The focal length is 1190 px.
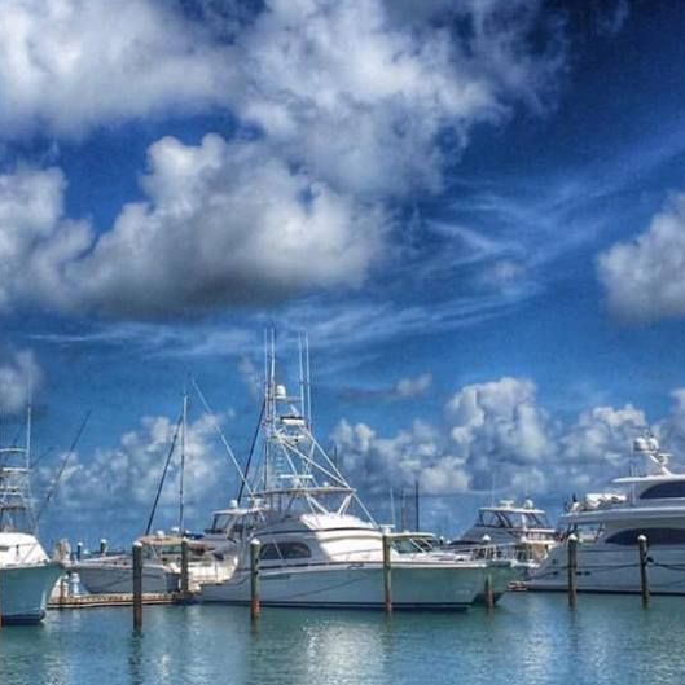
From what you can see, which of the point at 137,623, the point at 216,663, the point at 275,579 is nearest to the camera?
the point at 216,663

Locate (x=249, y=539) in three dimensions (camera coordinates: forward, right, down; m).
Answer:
(72.31, -5.69, 11.98)

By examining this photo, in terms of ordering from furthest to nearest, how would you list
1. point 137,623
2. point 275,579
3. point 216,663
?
point 275,579
point 137,623
point 216,663

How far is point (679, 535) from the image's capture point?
253ft

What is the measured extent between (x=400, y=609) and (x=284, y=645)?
16.9 metres

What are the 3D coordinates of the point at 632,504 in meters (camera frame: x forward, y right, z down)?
(79.67, 18.80, 10.57)

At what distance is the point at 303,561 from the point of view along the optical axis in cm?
6783

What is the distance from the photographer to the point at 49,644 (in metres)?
50.4

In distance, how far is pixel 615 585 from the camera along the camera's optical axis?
79.0 metres

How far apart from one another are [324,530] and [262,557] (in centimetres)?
484

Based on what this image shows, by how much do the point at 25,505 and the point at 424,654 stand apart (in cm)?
3224

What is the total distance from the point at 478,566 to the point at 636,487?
19754 mm

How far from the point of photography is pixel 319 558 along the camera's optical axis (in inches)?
2661

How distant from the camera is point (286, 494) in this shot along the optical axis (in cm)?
7195

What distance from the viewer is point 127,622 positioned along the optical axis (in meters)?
64.0

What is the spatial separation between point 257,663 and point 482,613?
84.6 feet

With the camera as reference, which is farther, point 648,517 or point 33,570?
point 648,517

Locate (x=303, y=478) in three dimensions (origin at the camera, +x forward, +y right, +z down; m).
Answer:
(73.33, -2.42, 8.38)

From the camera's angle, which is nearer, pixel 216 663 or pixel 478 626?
pixel 216 663

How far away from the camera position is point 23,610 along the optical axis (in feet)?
195

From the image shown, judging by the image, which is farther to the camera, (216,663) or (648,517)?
(648,517)

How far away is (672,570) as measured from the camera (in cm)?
7681

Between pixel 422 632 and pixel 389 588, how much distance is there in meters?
7.74
